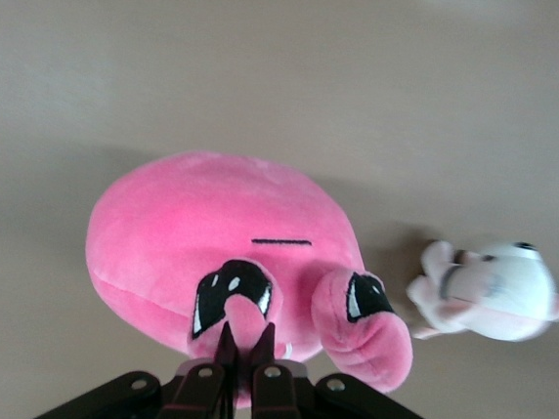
1. How far apart are the spot at pixel 273,92 and the spot at pixel 312,343 in real space, point to point?
[A] 0.603 m [B] 0.353 m
B
2. What distance separates the spot at pixel 278,356 from the camera?
[A] 0.123 m [B] 0.086 m [C] 0.060 m [D] 0.176 m
D
3. I need to know which is nearer the camera, the spot at pixel 497,343 or the toy located at 211,230.
[A] the spot at pixel 497,343 [B] the toy located at 211,230
B
